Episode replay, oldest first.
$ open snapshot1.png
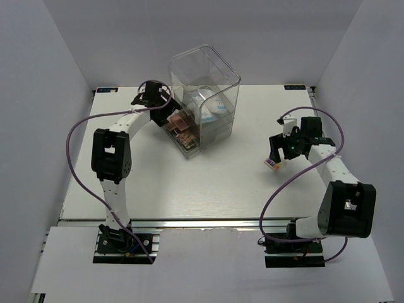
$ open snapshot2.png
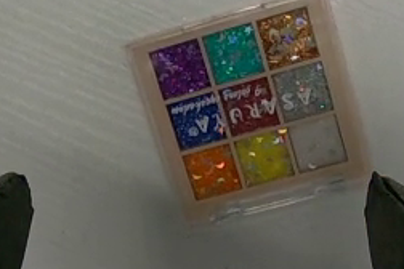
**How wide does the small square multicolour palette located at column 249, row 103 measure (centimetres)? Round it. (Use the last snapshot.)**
7 cm

